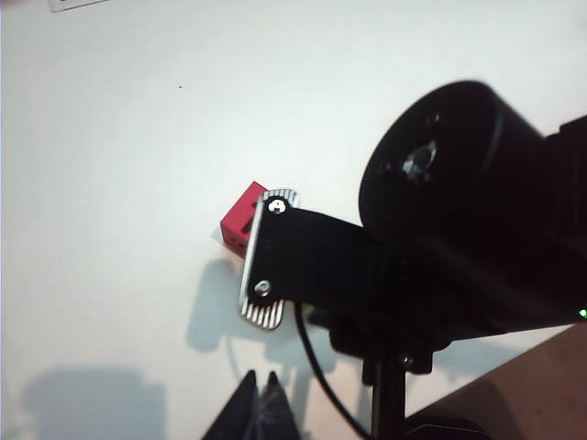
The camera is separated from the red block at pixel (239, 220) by 0.364 m.
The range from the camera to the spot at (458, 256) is 0.140 m.
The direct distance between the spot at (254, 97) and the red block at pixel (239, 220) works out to 0.177 m.
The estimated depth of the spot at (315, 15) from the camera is 0.527 m.
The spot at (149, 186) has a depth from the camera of 0.421 m.
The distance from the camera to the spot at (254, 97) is 0.473 m.
